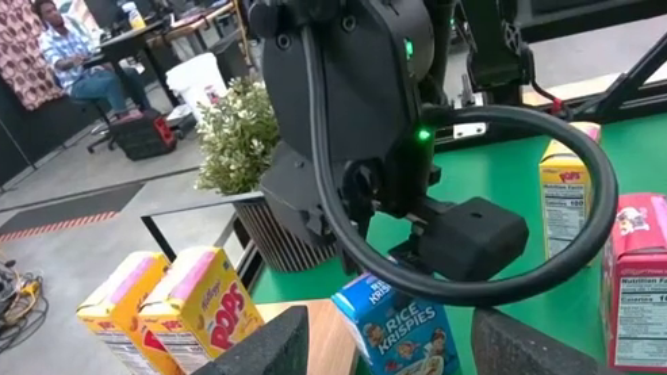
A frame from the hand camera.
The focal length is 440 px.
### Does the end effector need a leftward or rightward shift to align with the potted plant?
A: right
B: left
B

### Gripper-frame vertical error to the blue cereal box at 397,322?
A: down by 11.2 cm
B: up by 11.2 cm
A

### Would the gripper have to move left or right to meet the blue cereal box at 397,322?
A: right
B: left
A

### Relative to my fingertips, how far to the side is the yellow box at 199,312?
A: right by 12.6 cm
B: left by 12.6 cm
B

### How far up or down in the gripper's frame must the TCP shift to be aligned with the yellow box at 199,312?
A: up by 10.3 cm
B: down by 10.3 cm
B

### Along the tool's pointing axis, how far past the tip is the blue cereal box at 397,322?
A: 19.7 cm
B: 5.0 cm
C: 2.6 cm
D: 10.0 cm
A

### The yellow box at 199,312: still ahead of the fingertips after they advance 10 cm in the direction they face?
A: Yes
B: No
A

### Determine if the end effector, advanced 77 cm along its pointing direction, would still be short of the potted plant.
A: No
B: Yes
A

